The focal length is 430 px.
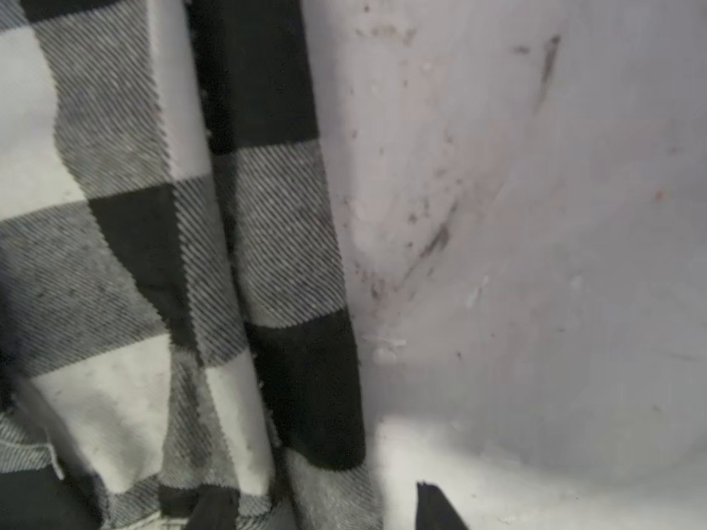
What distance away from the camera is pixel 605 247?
3.66 inches

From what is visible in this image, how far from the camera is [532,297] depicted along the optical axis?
9.9 centimetres

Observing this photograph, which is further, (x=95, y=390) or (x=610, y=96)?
(x=95, y=390)

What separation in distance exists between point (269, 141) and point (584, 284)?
0.238ft

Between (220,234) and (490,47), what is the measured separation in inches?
2.61

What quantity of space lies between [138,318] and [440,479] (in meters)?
0.087

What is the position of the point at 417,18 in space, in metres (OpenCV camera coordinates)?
(0.013, -0.048, 0.090)

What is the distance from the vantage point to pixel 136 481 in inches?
4.49

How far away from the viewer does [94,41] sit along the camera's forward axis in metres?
0.084

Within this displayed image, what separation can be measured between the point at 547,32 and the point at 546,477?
0.307 feet

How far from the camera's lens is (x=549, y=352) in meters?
0.101

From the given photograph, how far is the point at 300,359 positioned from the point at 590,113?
77mm

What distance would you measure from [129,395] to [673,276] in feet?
0.419

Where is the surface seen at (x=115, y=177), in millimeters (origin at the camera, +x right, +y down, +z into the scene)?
(-52, -18, 90)

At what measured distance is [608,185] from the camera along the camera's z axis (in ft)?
0.296

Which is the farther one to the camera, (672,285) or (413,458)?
(413,458)

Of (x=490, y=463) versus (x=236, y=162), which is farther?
(x=490, y=463)

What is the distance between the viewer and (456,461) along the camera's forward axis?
113mm

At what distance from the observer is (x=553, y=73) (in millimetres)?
87

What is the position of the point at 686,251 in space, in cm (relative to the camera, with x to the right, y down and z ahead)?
(6.5, -0.2, 9.0)

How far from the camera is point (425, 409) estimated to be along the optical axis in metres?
0.111
